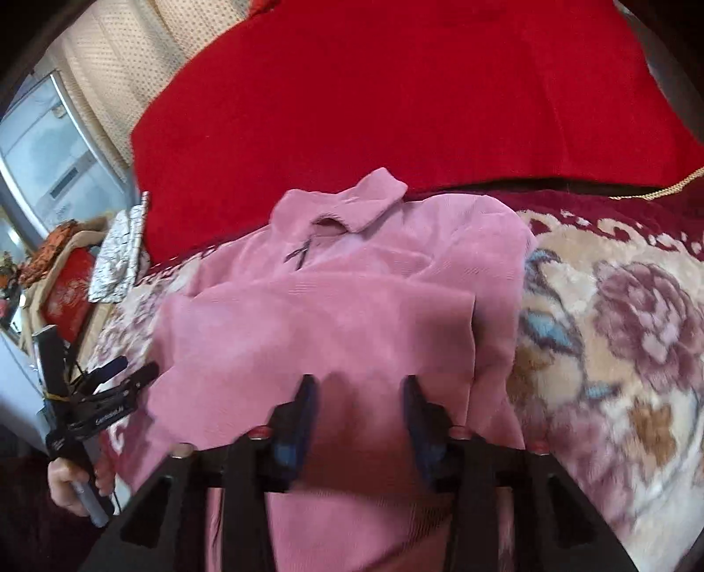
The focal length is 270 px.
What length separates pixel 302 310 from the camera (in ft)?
0.55

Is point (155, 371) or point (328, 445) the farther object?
point (155, 371)

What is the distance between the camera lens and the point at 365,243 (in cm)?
21.0

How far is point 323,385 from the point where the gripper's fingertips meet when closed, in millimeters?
19

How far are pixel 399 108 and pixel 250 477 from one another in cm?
40.3

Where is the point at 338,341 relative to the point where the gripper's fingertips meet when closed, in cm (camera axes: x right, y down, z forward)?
(-1.1, -1.9, 1.7)

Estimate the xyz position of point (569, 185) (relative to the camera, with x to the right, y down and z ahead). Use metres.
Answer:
(0.260, -0.153, 0.226)

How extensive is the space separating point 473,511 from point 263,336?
0.15 metres

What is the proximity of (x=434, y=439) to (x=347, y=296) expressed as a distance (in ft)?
0.34

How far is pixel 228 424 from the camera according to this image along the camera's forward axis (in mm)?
143

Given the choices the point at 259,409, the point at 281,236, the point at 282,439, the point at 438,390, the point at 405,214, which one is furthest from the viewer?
the point at 281,236

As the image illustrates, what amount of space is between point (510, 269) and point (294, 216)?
0.24 meters

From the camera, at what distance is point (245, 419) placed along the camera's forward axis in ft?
0.46

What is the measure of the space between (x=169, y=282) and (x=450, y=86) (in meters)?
0.59

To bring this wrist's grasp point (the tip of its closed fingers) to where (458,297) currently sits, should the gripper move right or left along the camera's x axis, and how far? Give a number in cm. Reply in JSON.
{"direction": "right", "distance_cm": 5.1}

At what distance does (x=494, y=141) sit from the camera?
0.828 ft

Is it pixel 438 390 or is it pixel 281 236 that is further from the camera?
pixel 281 236

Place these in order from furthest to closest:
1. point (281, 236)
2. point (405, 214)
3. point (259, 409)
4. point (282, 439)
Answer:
point (281, 236) → point (405, 214) → point (259, 409) → point (282, 439)

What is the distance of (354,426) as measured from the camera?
4.65 inches

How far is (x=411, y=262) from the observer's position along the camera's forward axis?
0.18 m

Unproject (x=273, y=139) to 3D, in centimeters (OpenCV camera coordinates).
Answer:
(-14.3, -29.4, 38.3)

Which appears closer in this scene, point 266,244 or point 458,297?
point 458,297

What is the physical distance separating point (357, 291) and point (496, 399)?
98 mm

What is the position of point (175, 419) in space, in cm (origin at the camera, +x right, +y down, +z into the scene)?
(-14.6, 8.8, 16.8)

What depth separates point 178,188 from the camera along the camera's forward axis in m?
0.51

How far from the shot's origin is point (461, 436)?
7.4 cm

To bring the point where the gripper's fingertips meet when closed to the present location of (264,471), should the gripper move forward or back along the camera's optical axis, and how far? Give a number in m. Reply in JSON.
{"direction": "back", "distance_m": 0.065}
